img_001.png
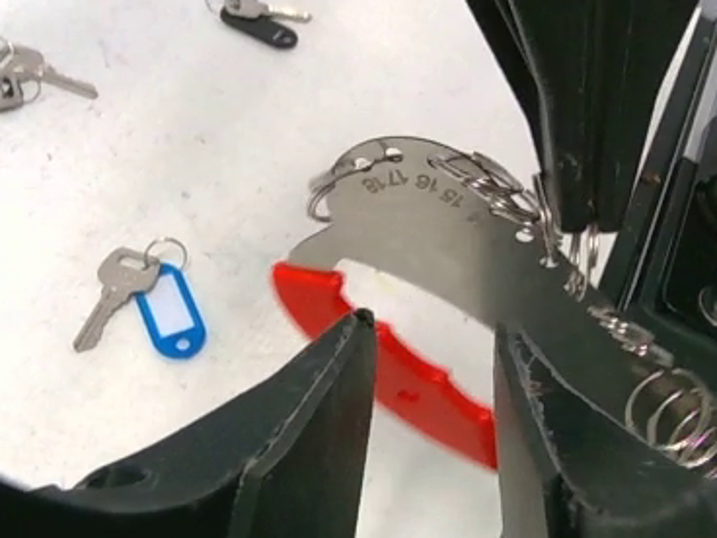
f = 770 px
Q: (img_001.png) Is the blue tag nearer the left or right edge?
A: Left
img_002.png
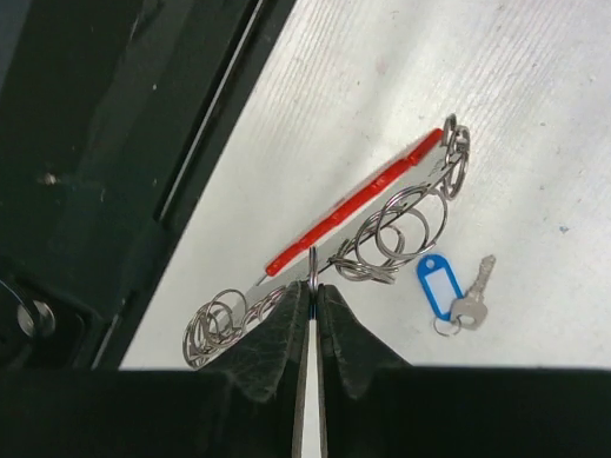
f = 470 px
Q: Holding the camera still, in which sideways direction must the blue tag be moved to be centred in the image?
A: Left
